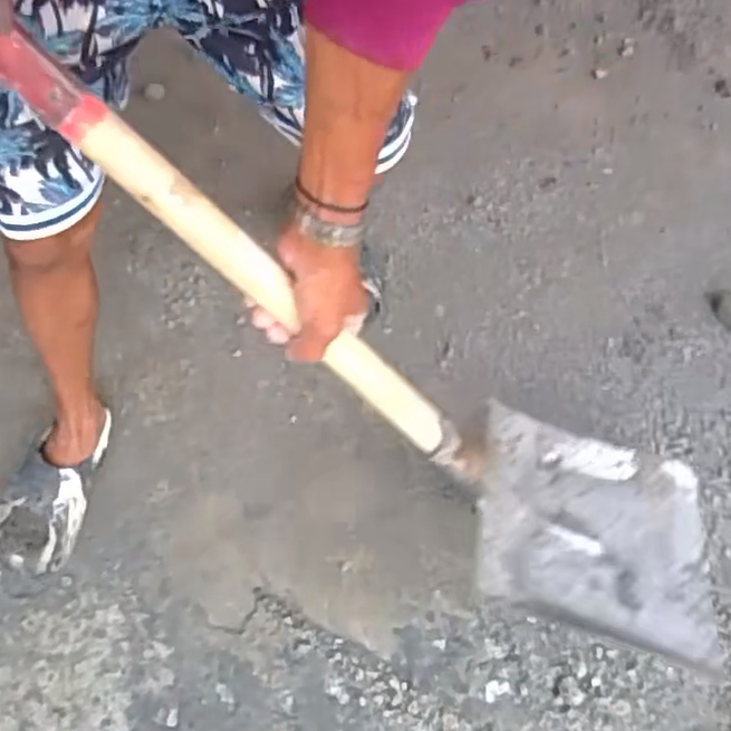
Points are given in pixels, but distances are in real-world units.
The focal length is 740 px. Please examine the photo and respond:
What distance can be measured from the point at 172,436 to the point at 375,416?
12.00 inches

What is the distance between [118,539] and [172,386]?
23.6 centimetres

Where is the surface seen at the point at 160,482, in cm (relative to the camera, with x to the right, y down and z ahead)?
(-30.7, 17.0, 107.4)

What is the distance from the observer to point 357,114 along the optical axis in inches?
18.30

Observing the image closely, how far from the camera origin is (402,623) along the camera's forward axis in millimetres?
1054

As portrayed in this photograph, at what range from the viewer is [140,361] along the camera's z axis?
44.23 inches

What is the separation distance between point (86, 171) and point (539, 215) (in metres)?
0.83

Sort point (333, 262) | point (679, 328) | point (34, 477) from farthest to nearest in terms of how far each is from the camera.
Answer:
point (679, 328) > point (34, 477) > point (333, 262)

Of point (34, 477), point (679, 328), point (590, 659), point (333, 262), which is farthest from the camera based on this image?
point (679, 328)

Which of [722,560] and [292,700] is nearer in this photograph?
[292,700]

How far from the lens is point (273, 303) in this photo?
58.0cm

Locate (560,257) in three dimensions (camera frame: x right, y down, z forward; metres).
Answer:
(0.301, -0.179, 1.240)

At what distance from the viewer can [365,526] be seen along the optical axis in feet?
3.55

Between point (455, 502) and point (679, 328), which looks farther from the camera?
point (679, 328)

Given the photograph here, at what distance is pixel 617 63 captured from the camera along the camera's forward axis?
4.543 feet

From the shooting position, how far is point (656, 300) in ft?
4.07

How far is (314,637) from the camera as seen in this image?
40.43 inches

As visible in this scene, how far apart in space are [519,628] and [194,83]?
1023 mm

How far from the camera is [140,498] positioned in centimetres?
106.4

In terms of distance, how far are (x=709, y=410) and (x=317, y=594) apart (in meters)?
0.64

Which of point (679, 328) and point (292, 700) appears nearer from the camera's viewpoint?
point (292, 700)

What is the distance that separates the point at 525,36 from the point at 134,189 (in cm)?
110.8

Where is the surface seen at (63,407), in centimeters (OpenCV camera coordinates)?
(-39.8, 5.5, 92.6)
